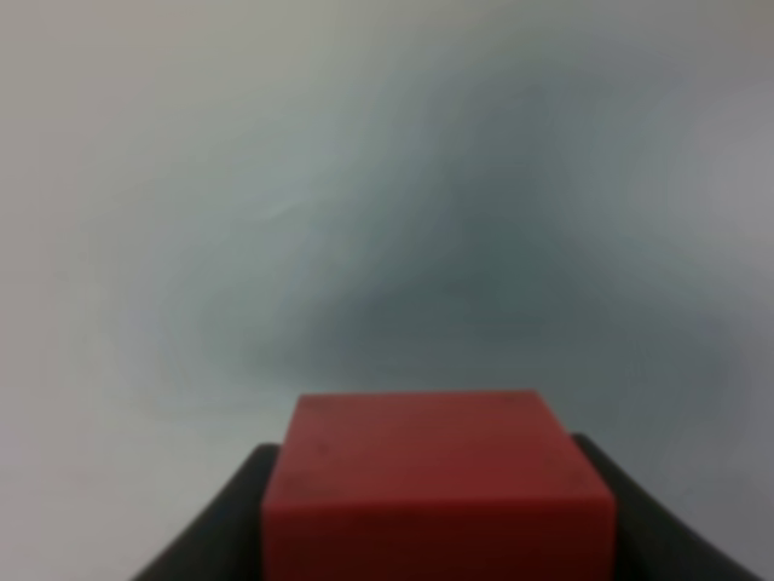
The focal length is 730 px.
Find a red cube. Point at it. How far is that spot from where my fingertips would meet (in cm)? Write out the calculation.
Where the fingertips would meet: pixel (404, 475), depth ≈ 12.0 cm
Red cube: pixel (396, 487), depth ≈ 10.3 cm
Ahead = object depth − fingertip depth = 10.3 − 12.0 = -1.7 cm
Right of the fingertips ≈ -0.2 cm
Down from the fingertips ≈ -0.3 cm
Total distance = √(ahead² + right² + down²) = √((-1.7)² + (-0.2)² + (-0.3)²) = 1.7 cm
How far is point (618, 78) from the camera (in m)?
0.205
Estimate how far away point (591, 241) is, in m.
0.208
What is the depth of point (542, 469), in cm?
11.0
